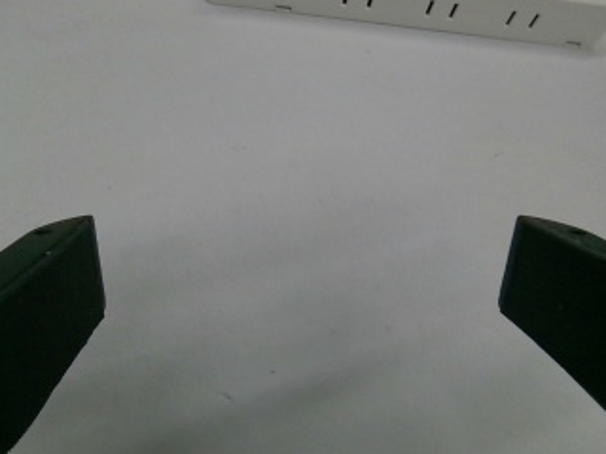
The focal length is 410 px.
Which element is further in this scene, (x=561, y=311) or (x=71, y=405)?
(x=71, y=405)

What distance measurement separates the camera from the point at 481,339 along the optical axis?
13.6 centimetres

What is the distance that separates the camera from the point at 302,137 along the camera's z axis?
170 millimetres

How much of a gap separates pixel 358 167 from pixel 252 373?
9.0 cm

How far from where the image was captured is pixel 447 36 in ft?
0.740

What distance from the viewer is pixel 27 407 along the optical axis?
0.065 meters

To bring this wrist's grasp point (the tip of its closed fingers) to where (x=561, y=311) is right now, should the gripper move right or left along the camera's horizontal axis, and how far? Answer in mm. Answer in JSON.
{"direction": "right", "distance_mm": 48}

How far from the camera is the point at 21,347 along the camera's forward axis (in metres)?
0.063

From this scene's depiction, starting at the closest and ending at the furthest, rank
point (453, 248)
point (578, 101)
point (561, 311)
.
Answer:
point (561, 311) → point (453, 248) → point (578, 101)

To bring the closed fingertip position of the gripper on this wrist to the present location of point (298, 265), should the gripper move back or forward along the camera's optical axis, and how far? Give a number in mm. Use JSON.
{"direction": "forward", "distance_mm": 27}

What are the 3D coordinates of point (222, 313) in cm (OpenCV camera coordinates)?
(-2.5, 2.7, 12.6)

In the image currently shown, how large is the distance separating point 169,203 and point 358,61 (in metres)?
0.120

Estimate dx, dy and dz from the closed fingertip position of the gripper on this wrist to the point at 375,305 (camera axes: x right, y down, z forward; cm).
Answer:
(2.1, 2.4, 2.4)

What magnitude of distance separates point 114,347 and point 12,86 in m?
0.123

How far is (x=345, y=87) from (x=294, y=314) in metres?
0.113

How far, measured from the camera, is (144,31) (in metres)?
0.192

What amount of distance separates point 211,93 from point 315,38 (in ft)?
0.220

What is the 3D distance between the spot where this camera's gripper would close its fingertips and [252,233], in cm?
3.7

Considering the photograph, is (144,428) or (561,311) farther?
(144,428)

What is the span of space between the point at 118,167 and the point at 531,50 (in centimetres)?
22.0

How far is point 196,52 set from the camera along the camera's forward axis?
7.44 inches

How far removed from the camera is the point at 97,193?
0.141 metres

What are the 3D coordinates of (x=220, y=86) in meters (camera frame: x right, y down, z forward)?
(-0.037, -0.062, 0.179)

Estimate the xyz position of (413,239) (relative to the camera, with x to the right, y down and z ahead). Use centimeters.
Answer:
(4.0, 0.4, 15.2)

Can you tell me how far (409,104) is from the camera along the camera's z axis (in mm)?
192

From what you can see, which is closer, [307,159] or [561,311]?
[561,311]

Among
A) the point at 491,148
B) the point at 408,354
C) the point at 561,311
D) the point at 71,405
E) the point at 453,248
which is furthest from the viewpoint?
the point at 491,148
